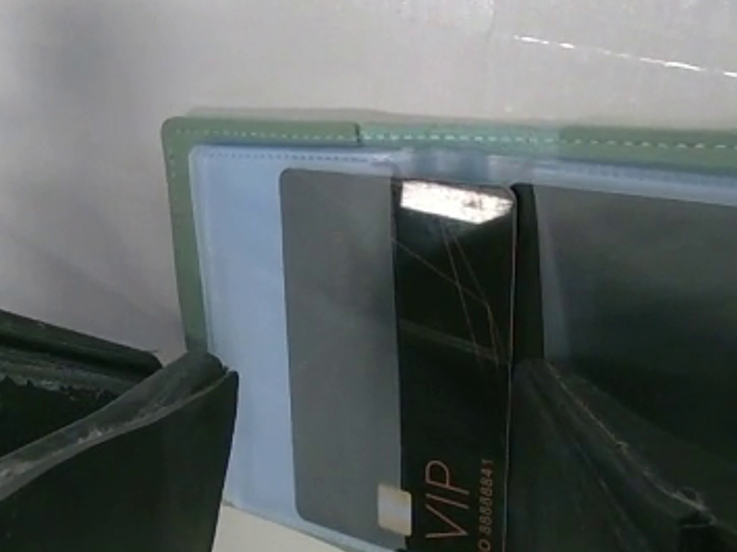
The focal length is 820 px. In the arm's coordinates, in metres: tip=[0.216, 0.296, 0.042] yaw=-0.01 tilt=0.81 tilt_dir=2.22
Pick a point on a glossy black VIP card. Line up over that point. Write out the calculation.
Glossy black VIP card: at (397, 266)
Going straight down, the gripper lands at: (431, 339)
Gap right in the picture ≈ -0.008 m
Gap up in the picture ≈ 0.014 m
Picture right, in the arm's axes = (cos(yaw), sin(yaw)) = (cos(-0.01), sin(-0.01)) = (1.000, -0.010)
Picture up, in the arm's axes = (-sin(yaw), cos(yaw)) = (0.010, 1.000)
Move = gap right × picture right + gap up × picture up = -0.008 × (1.000, -0.010) + 0.014 × (0.010, 1.000) = (-0.008, 0.014) m
New position = tip + move = (0.216, 0.296) + (-0.008, 0.014) = (0.208, 0.310) m
Length of the move = √((-0.008)² + 0.014²) = 0.016 m
Lined up to begin with (within 0.02 m)? 0.016 < 0.02, so yes
